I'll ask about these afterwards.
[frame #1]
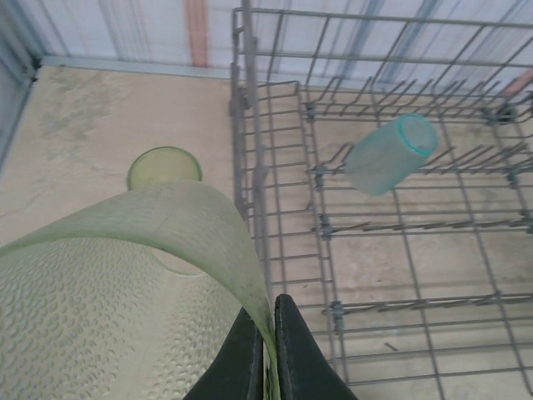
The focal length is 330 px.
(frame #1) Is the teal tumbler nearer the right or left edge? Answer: Right.
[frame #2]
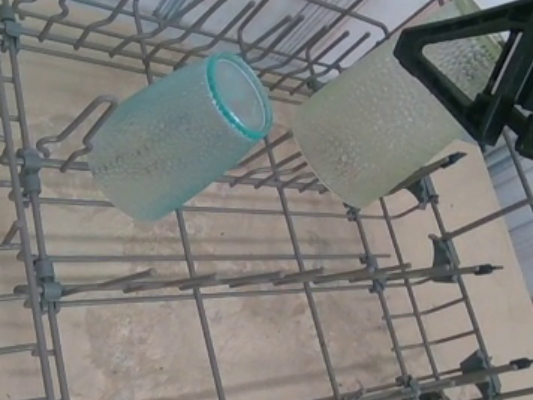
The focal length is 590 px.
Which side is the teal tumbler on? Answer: Left.
